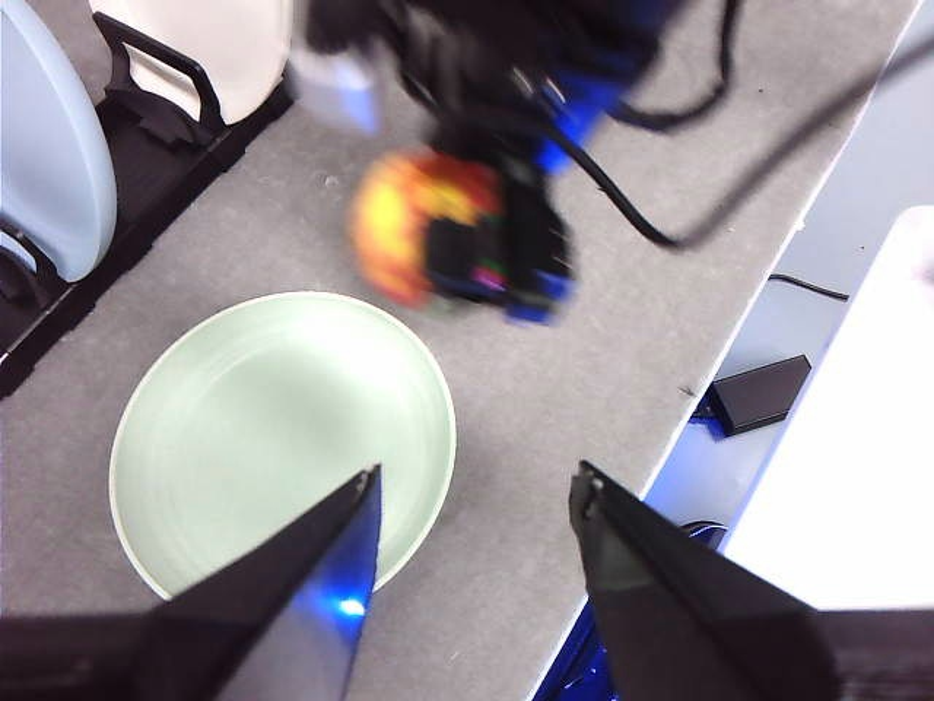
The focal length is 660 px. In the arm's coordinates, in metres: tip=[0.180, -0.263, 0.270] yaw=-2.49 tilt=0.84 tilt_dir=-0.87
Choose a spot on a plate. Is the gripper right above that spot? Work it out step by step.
Plate: pixel (296, 390)
Spot straight below the gripper: (508, 619)
Gap right in the image ≈ -0.132 m
Gap up in the image ≈ 0.137 m
Image right, in the arm's axes = (cos(yaw), sin(yaw)) = (cos(-2.49), sin(-2.49)) = (-0.795, -0.606)
Image up, in the arm's axes = (-sin(yaw), cos(yaw)) = (0.606, -0.795)
Move = gap right × image right + gap up × image up = -0.132 × (-0.795, -0.606) + 0.137 × (0.606, -0.795) = (0.188, -0.029) m
Goal = tip + move = (0.180, -0.263) + (0.188, -0.029) = (0.368, -0.292) m
Length of the move = √(0.188² + (-0.029)²) = 0.190 m
Lined up (within 0.02 m)? 0.190 ≥ 0.02, so no
